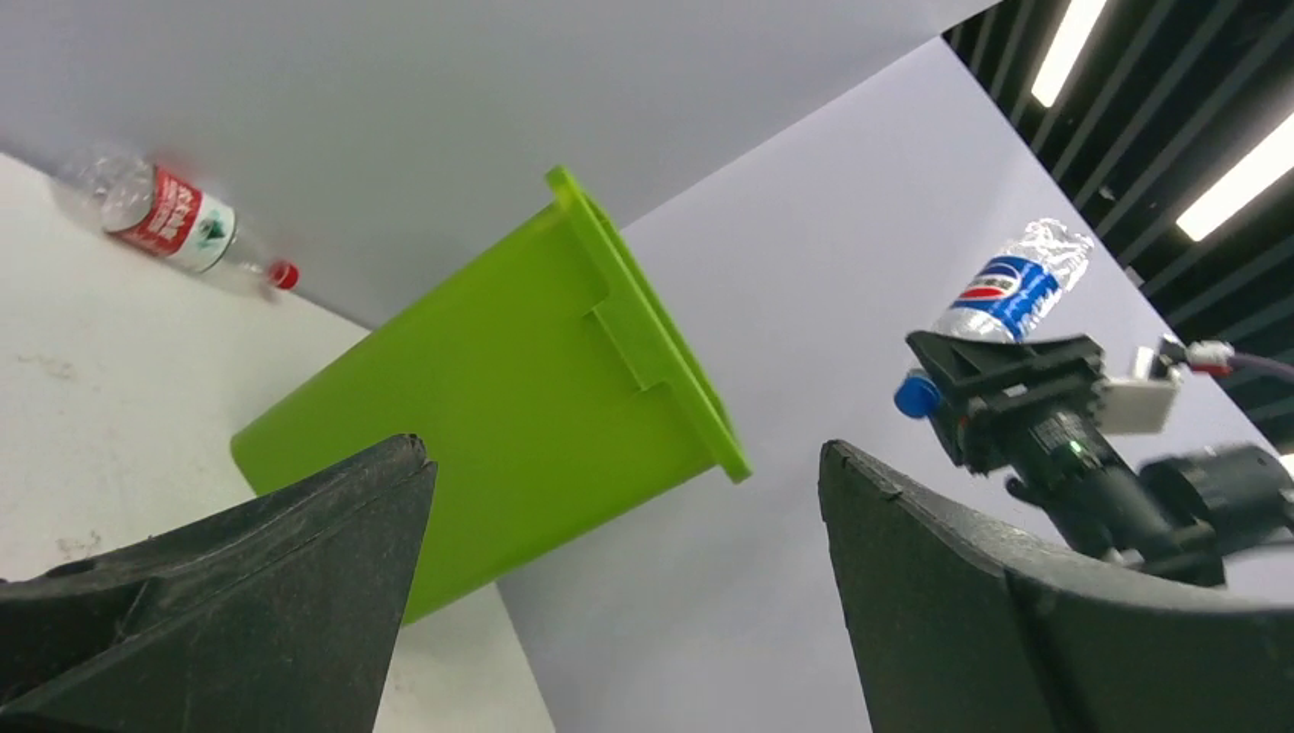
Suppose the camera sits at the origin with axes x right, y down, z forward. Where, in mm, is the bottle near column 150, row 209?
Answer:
(-435, -145, 575)
